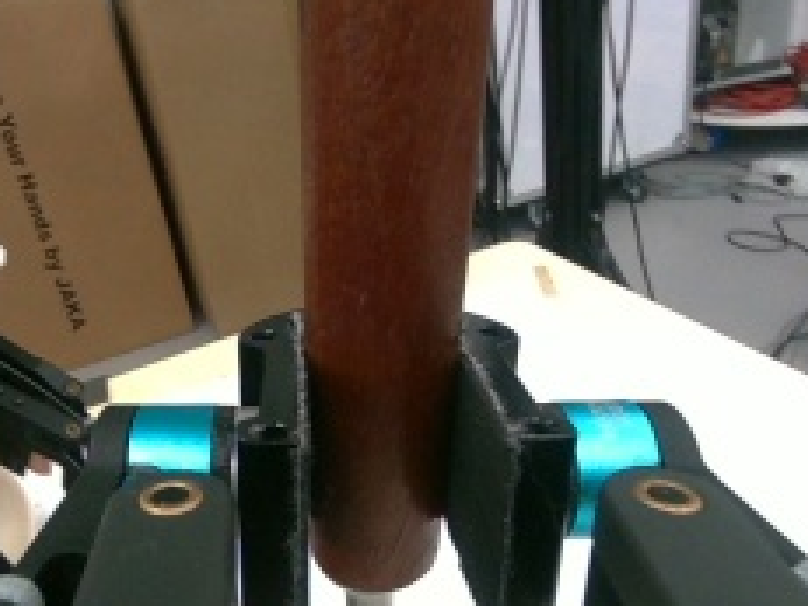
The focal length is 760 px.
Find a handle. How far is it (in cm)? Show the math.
Location: (390, 243)
Edges: (306, 259), (466, 259)
Size in the image = 466 - 306 = 160 px
Physical size: about 1.8 cm
Distance from the camera = focal length * physical size / size in the image = 760 * 1.8 / 160 = 8.6 cm
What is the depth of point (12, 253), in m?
1.91
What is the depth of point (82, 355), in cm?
207.9
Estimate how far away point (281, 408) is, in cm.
8.2
